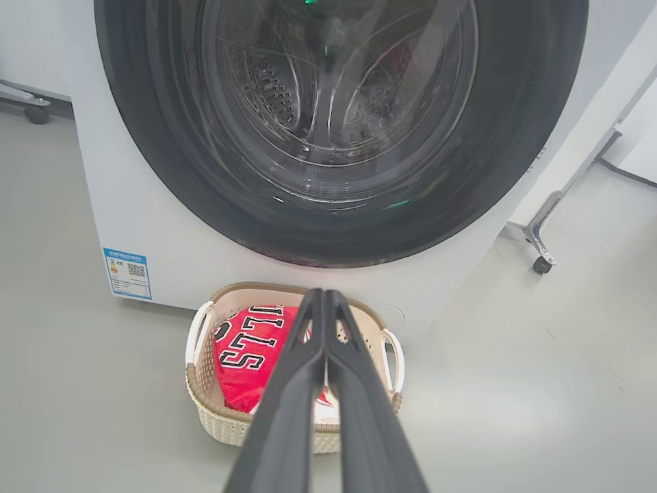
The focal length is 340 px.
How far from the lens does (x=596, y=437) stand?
67.0 centimetres

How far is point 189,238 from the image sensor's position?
494mm

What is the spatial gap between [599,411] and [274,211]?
82.6 centimetres

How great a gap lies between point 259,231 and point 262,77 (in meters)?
0.193

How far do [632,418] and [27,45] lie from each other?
1.700 m

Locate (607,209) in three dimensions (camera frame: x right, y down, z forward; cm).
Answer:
(160.4, -21.0, 192.0)

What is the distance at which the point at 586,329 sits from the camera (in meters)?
0.955

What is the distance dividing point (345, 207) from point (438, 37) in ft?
0.721

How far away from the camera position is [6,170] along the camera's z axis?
2.442 feet

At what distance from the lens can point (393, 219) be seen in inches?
17.12

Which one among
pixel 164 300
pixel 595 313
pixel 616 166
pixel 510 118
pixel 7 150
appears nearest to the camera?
pixel 510 118

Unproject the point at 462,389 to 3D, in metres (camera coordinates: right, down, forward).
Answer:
(0.263, 0.283, 0.666)

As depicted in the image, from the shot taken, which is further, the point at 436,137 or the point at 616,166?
the point at 616,166

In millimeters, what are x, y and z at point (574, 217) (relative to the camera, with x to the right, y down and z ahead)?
(1200, -140, 1638)

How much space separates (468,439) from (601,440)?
32.1 centimetres

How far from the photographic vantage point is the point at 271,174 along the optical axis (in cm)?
44.3

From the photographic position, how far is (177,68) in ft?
1.145

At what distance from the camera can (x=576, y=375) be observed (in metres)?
0.799

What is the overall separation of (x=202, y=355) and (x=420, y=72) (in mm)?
442

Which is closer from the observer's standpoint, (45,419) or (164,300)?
(45,419)

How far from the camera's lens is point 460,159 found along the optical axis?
0.393 m

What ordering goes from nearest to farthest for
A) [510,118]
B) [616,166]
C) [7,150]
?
[510,118], [7,150], [616,166]

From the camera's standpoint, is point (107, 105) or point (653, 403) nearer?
point (107, 105)
